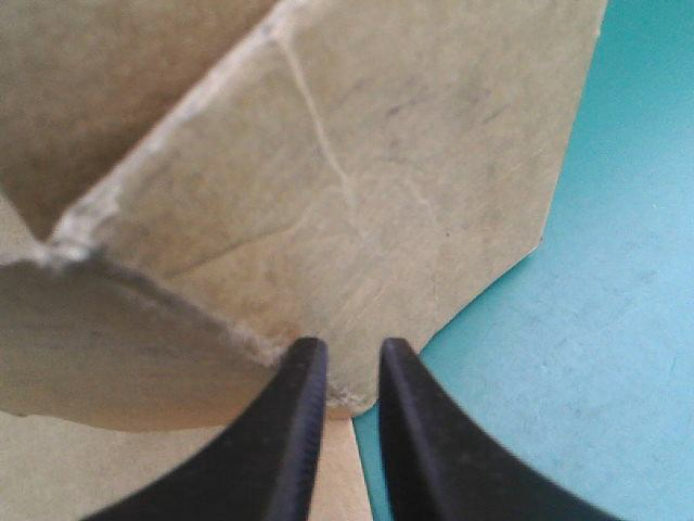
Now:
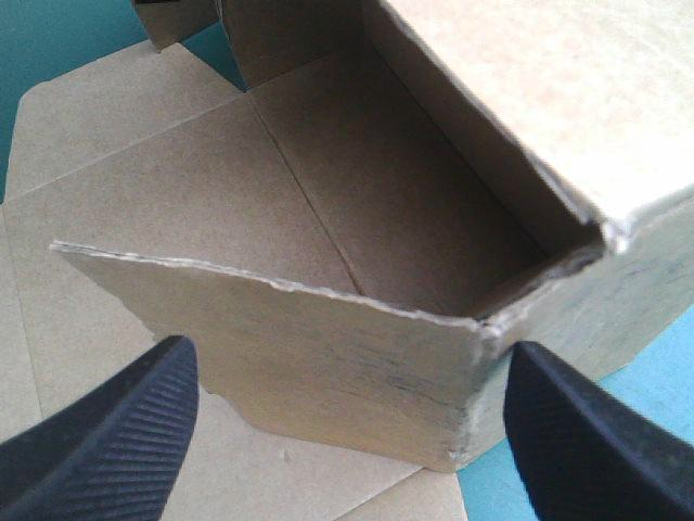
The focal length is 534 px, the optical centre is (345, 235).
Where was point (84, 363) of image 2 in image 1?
out of view
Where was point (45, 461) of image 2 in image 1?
on the gripper
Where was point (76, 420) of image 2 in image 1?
on the gripper
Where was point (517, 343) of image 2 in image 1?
on the gripper
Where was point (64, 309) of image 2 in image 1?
out of view
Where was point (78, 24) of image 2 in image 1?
out of view
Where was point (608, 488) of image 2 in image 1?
on the gripper
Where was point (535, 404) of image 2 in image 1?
on the gripper
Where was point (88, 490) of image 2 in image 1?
on the gripper
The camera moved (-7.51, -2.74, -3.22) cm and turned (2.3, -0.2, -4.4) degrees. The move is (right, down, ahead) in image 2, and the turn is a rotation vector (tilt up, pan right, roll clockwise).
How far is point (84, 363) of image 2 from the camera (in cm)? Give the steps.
In image 1: out of view, so can't triangulate
Depth by eye ≈ 30.2 cm
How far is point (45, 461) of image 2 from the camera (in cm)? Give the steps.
In image 1: it moves with the camera, so can't triangulate
Depth by eye ≈ 7.1 cm
